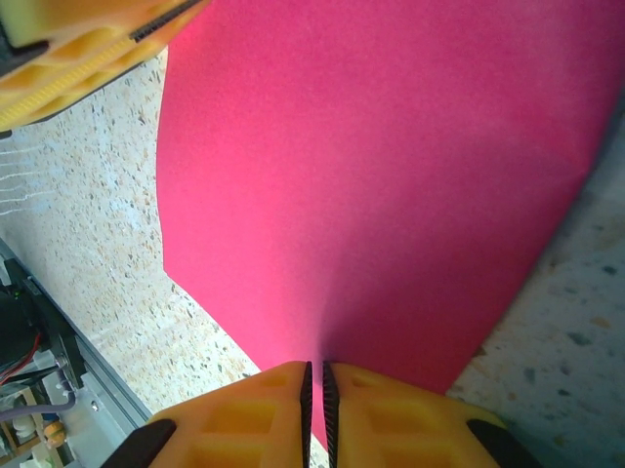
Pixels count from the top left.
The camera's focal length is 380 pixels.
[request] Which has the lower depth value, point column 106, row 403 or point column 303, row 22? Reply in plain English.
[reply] Point column 303, row 22 is the nearer one.
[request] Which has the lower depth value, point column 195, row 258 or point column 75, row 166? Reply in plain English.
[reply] Point column 195, row 258 is the nearer one.
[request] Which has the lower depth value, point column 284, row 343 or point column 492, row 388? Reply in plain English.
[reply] Point column 492, row 388 is the nearer one.
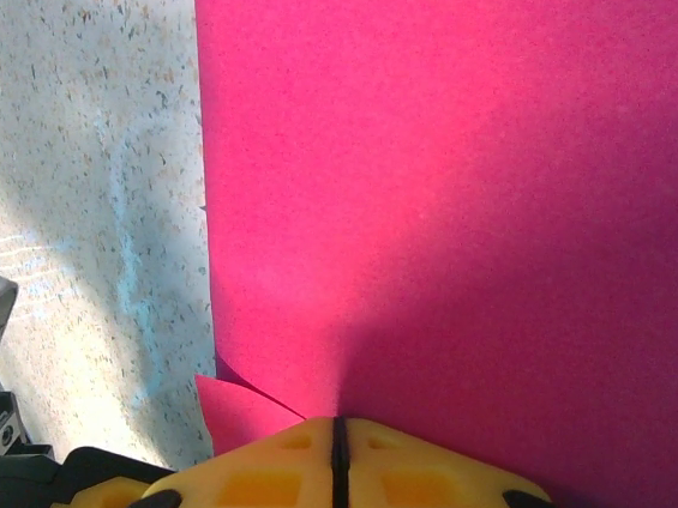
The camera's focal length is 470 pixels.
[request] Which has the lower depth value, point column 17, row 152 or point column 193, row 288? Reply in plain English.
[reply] Point column 193, row 288 is the nearer one.
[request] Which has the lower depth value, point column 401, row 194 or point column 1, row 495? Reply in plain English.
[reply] Point column 401, row 194 is the nearer one.
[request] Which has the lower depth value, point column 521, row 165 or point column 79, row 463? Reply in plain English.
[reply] Point column 521, row 165 is the nearer one.
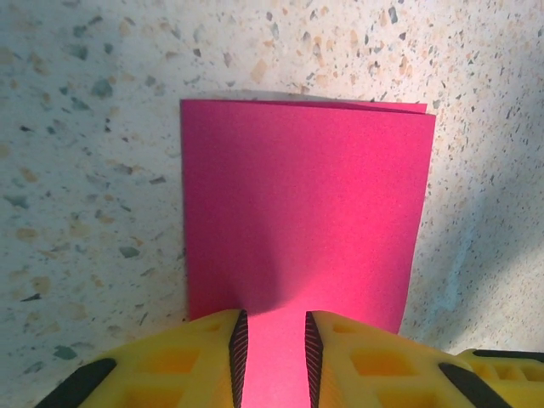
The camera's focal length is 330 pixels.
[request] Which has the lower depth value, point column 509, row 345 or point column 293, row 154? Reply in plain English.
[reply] Point column 293, row 154 is the nearer one.
